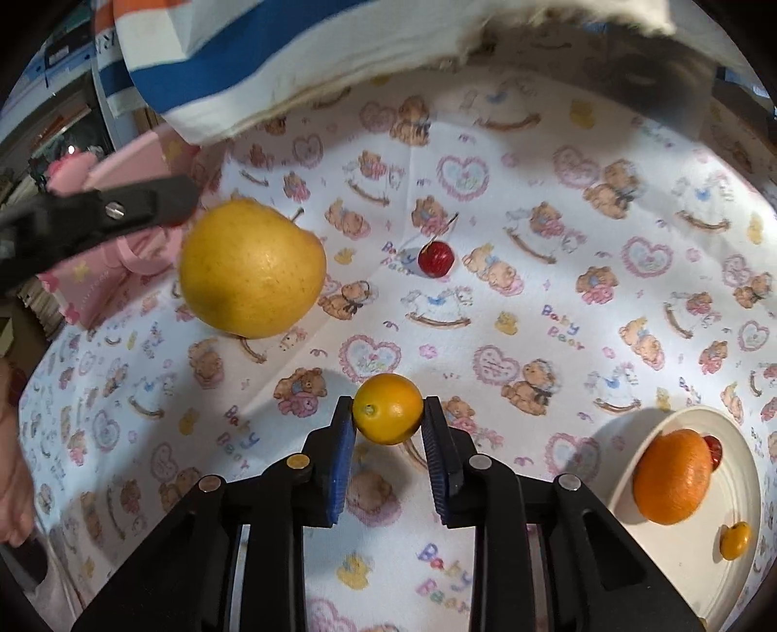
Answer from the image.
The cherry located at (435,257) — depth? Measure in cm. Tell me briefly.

In camera coordinates, the cherry located at (435,257) has a depth of 19.5 cm.

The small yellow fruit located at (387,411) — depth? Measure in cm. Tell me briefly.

In camera coordinates, the small yellow fruit located at (387,411) has a depth of 10.4 cm.

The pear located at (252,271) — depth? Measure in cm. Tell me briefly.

In camera coordinates, the pear located at (252,271) has a depth of 12.8 cm.

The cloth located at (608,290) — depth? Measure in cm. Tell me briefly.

In camera coordinates, the cloth located at (608,290) has a depth of 16.6 cm.

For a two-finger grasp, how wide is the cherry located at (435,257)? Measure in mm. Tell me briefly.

The physical width of the cherry located at (435,257) comes out to 25 mm.

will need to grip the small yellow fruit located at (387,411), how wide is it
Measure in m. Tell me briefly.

The small yellow fruit located at (387,411) is approximately 0.027 m in width.

